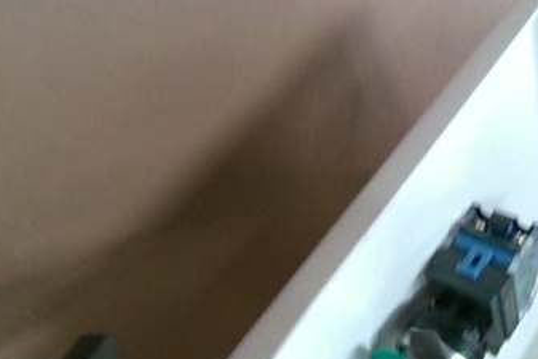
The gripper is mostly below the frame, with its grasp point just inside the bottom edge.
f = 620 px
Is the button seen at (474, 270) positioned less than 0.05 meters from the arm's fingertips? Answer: no
